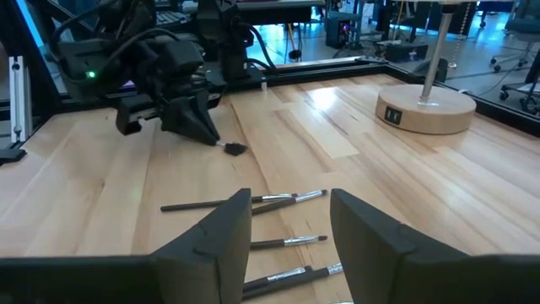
Is rightward gripper motion going to take it toward the dark pencil-like stick at column 308, row 277?
A) No B) Yes
B

Is the direct distance between the silver ferrule at column 283, row 274 and the gripper's fingertips over 27 centimeters?
A) Yes B) No
B

down or up in the image to bring the gripper closer to the dark pencil-like stick at column 308, row 277?
A) up B) down
B

